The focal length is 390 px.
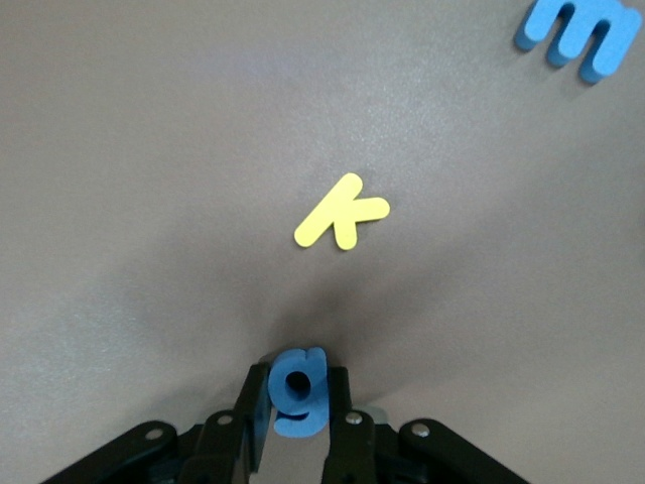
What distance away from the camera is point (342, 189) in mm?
145

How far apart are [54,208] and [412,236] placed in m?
0.142

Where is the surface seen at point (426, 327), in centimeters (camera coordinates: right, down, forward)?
(4.1, 3.3, 15.5)

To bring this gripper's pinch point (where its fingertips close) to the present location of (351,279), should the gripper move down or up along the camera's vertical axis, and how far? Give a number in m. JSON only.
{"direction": "up", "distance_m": 0.045}

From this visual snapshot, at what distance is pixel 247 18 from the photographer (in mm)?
147

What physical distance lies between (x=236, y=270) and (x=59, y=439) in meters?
0.104

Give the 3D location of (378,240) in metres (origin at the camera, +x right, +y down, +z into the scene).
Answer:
(0.021, -0.001, 0.153)

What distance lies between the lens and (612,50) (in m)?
0.139

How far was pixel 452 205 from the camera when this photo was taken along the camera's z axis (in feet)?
0.496

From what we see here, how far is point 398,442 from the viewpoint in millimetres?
111

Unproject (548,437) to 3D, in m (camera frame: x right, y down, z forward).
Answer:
(0.091, 0.079, 0.157)

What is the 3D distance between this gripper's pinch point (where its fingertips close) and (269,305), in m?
0.038

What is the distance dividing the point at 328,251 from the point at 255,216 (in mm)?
32

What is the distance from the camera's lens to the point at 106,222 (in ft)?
0.505

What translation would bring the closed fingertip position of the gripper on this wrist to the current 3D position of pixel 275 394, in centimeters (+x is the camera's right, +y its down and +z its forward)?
(-0.8, -0.3, -1.8)

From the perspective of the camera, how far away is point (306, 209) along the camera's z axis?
152 mm

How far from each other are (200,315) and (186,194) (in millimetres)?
48

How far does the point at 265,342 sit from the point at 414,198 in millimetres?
82

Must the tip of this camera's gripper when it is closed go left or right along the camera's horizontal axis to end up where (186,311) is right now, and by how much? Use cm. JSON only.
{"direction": "left", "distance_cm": 4.4}

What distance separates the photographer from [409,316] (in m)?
0.155

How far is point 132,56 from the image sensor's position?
0.149m

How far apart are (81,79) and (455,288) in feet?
0.548
